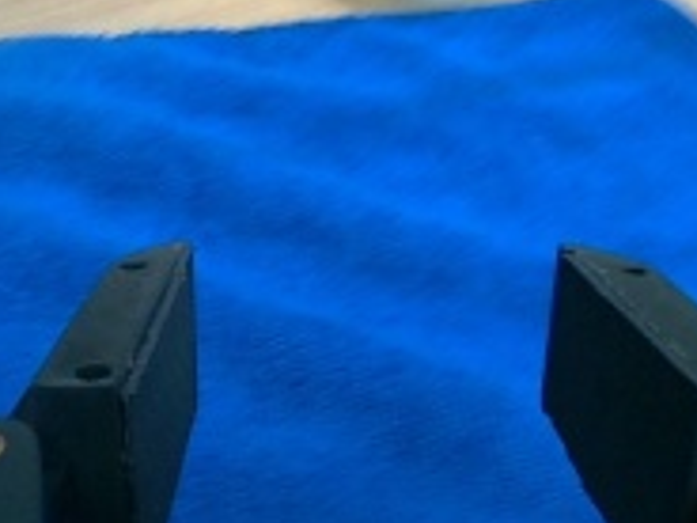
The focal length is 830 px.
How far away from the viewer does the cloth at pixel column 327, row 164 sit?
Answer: It's 21.2 centimetres away.
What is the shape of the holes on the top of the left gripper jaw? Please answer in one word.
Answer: Round
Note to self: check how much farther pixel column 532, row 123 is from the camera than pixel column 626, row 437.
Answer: Pixel column 532, row 123 is farther by 14.4 centimetres.
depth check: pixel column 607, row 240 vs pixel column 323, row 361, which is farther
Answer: Pixel column 607, row 240, it's more distant.
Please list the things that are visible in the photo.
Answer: Blue cloth, two dark gripper jaws, pale surface
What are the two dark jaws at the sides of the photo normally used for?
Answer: They are normally used for gripping and holding objects.
